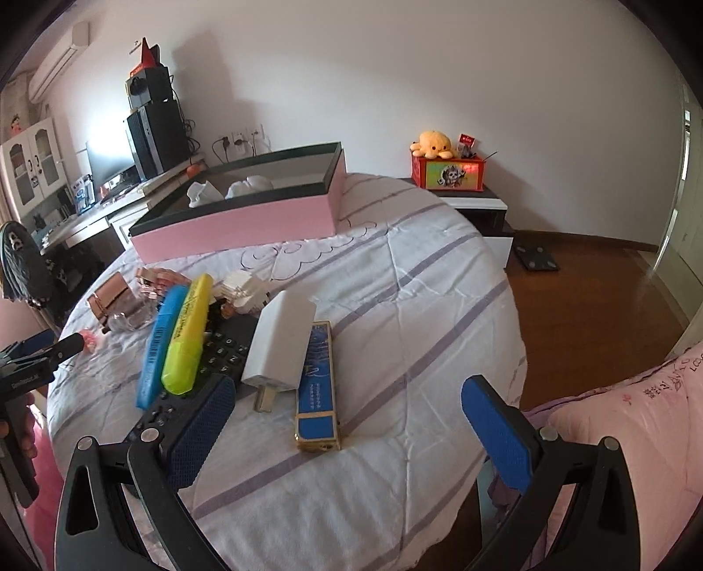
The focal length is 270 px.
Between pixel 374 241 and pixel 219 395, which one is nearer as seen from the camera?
pixel 219 395

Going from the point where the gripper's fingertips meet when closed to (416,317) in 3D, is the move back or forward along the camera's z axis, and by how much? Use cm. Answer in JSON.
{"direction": "forward", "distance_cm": 4.6}

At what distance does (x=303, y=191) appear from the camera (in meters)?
0.241

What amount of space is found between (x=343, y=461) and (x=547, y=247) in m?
1.846

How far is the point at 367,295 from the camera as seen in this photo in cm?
19.7

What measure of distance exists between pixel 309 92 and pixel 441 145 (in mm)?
666

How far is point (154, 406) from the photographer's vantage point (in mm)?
130

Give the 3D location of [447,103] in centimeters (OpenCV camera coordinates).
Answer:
(49.0, -95.2, 98.5)

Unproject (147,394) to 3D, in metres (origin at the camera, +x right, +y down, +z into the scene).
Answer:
(-0.133, 0.063, 0.137)

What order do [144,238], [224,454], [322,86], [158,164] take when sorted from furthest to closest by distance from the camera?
[322,86] → [158,164] → [144,238] → [224,454]

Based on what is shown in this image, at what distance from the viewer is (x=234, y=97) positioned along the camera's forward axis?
0.986m

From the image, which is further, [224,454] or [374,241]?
[374,241]

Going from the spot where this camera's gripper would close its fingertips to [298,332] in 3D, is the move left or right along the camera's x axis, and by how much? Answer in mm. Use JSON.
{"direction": "left", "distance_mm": 26}

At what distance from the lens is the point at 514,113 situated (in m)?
0.943

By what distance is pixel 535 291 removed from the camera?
3.677 ft

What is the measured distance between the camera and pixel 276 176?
0.441 m

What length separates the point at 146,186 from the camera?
31.69 inches

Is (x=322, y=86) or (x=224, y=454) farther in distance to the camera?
(x=322, y=86)

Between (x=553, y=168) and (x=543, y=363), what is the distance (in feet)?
3.751

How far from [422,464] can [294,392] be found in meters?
0.079

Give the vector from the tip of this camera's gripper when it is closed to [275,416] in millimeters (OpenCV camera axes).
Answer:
(-39, 26, 5)

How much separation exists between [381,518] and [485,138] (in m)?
1.525

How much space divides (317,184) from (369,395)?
0.631 feet

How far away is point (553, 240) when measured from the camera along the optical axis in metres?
1.408

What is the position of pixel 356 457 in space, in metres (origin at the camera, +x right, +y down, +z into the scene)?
(0.005, 0.074, 0.114)

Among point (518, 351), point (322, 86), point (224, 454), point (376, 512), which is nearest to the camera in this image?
point (376, 512)

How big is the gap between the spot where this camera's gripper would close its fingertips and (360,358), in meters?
0.029
